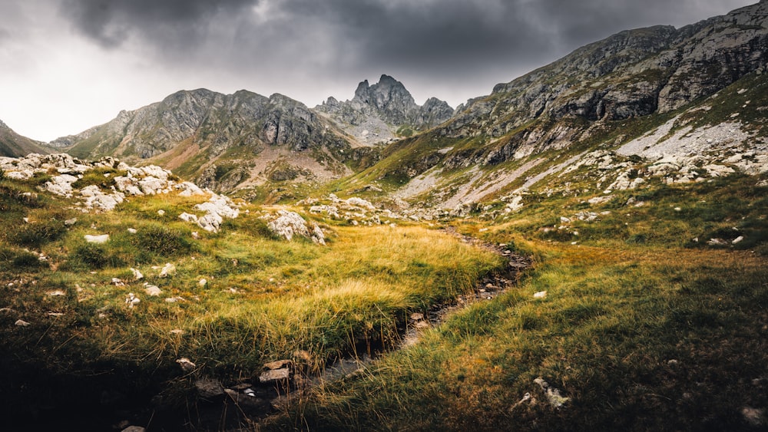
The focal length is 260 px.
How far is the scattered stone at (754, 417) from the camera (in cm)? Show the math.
Edge pixels: (741, 413), (765, 417)
Physical size ~ 33.1 cm
Apparent size = sqrt((765 - 741)**2 + (417 - 413)**2) = 24 px
Depth = focal length * physical size / apparent size = 260 * 33.1 / 24 = 358.6 cm
